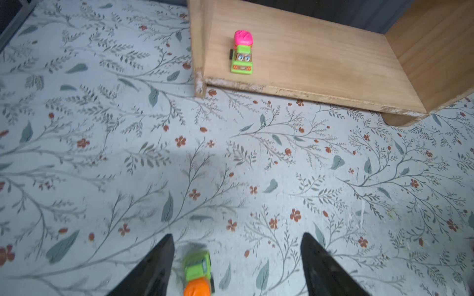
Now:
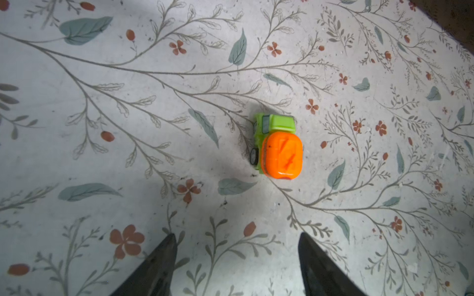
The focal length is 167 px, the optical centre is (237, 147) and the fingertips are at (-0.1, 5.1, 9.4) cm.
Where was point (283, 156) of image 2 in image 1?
out of view
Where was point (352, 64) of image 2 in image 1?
[259, 174]
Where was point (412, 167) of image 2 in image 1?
[333, 236]
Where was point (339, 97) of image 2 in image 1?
[253, 206]
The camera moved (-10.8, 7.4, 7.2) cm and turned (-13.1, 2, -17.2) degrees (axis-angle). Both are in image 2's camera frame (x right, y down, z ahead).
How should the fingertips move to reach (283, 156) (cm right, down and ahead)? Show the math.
Match in image 1: out of view, so can't triangulate
Depth ≈ 10.6 cm
Right of the camera = (x − centre x) × depth / focal length = (283 − 237) × 10.6 / 167 = 2.9 cm
Down from the camera = (y − centre y) × depth / focal length = (156 − 147) × 10.6 / 167 = 0.6 cm
From the fingertips = (right, down, depth) − fingertips = (2.9, 0.6, 10.6) − (-0.1, 5.1, 9.4) = (3.0, -4.5, 1.2) cm
Between the fingers? no
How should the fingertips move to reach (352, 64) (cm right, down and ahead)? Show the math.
Match in image 1: (259, 174)
Lens distortion: small
Corrected for the turn = (259, 174) rotated by (13.1, -2, 17.2) degrees = (250, 140)
Disparity in x = 250 − 352 = -102 px
Pixels from centre = 250 − 237 = 13 px
Depth = (focal length × move right − pixels from centre × move ahead) / disparity = (167 × (-10.8) − 13 × 7.2) / (-102) = (-1803.6 − 93.6) / (-102) = -1897.2 / (-102) = 18.6 cm
Right of the camera ≈ 12.9 cm
Down from the camera ≈ -8.6 cm
From the fingertips = (right, down, depth) − fingertips = (12.9, -8.6, 18.6) − (-0.1, 5.1, 9.4) = (13.0, -13.7, 9.2) cm
Between the fingers? no
